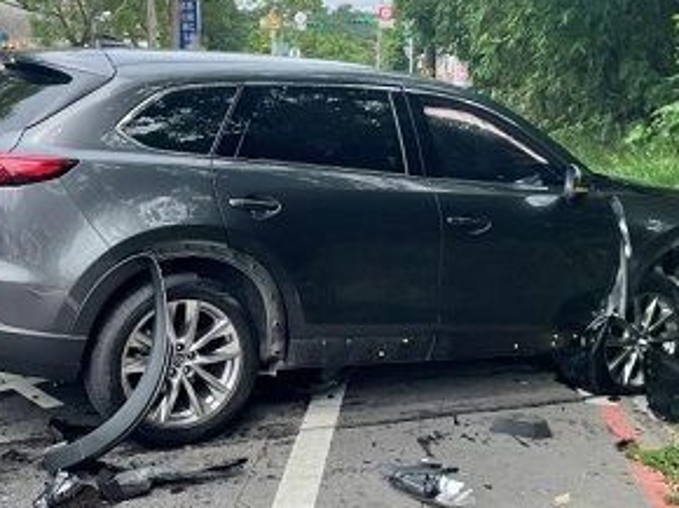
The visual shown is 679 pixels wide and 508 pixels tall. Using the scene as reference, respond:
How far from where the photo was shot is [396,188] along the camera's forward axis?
16.4 ft

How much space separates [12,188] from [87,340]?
2.34 ft

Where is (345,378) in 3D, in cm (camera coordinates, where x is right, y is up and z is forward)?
(3, -67, 570)

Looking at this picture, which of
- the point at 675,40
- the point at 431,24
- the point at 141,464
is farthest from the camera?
the point at 431,24

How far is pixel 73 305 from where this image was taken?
4.29 meters

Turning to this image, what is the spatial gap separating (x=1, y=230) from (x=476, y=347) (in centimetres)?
240

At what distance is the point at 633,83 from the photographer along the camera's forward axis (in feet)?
36.1

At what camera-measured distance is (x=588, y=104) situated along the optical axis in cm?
1212

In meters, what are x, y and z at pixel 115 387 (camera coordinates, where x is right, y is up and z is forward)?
(-0.96, -0.57, 4.46)

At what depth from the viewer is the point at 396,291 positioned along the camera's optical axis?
5.02 m

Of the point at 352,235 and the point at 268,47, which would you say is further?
the point at 268,47

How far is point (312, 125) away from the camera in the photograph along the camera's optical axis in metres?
4.93

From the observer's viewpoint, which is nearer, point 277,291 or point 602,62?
point 277,291

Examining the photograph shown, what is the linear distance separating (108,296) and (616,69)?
8.36 metres

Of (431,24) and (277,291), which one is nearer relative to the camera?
(277,291)

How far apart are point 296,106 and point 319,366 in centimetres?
123

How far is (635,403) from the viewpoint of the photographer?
5.66 metres

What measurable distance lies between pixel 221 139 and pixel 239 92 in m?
0.26

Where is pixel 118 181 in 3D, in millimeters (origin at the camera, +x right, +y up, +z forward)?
(-933, 306, 4363)

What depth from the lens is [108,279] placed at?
4.35 meters

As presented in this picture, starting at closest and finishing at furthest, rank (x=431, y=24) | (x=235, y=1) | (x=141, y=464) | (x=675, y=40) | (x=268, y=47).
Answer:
(x=141, y=464) < (x=675, y=40) < (x=431, y=24) < (x=235, y=1) < (x=268, y=47)

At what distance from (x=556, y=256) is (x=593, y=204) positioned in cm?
39

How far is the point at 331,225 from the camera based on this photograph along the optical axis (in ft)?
15.8
